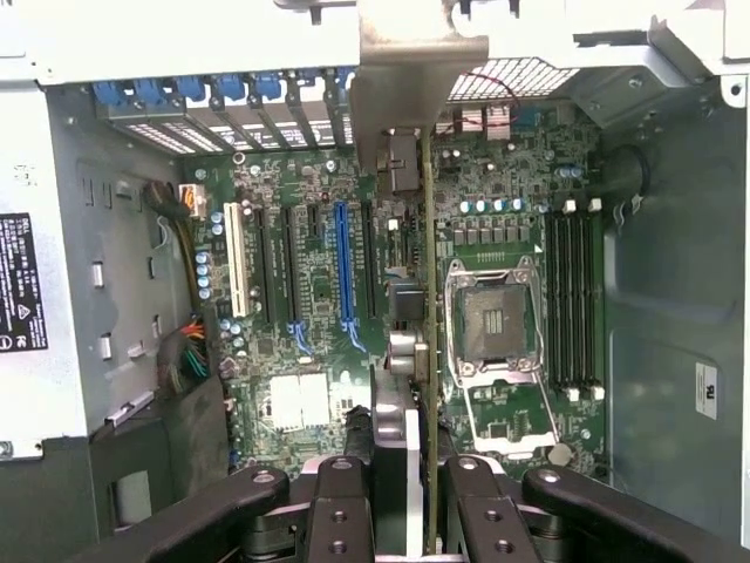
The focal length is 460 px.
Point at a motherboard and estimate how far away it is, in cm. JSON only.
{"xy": [308, 258], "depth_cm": 36.0}
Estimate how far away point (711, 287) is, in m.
0.246
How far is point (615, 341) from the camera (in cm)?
35.9
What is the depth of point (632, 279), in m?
0.333
